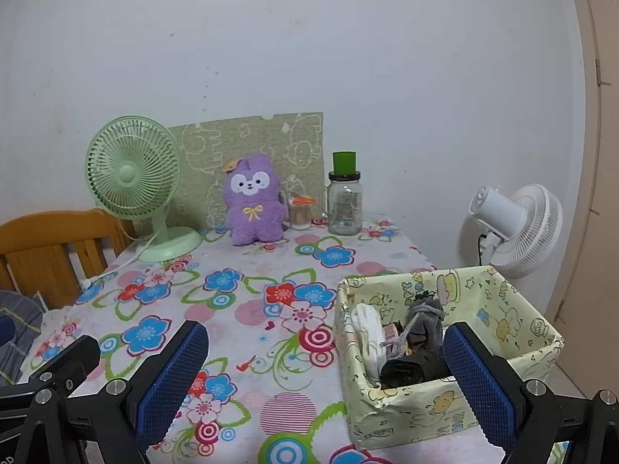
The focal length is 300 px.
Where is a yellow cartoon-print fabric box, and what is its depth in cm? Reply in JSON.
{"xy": [510, 320], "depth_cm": 27.0}
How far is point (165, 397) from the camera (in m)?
0.071
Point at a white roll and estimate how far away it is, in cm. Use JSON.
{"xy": [370, 339], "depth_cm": 23.3}
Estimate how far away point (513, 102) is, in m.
0.738
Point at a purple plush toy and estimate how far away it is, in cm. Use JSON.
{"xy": [253, 200], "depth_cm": 64.1}
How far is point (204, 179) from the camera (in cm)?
72.0
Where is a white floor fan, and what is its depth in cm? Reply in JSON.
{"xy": [519, 229], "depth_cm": 68.8}
